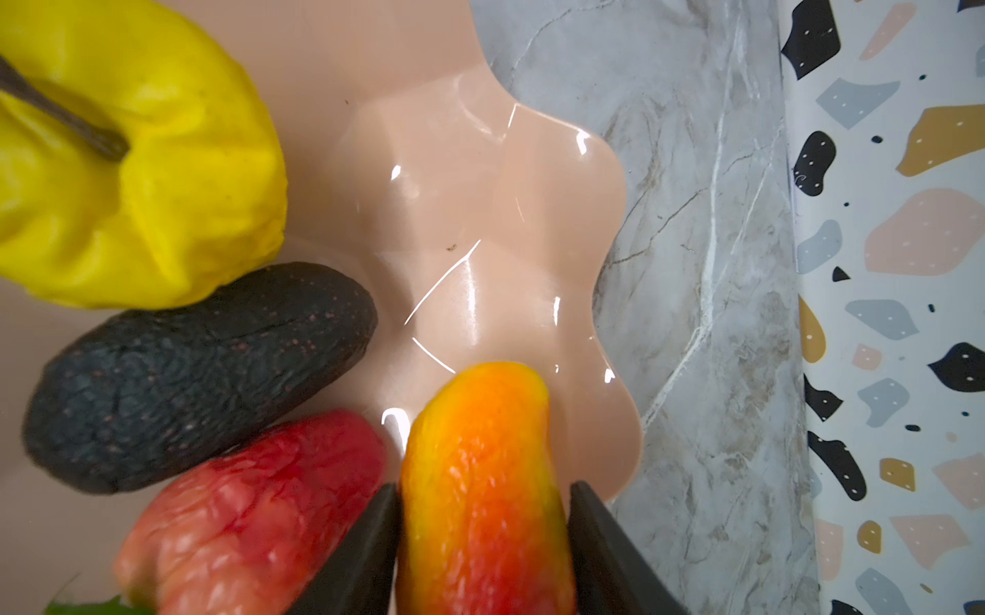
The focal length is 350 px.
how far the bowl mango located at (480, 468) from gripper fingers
19 mm.

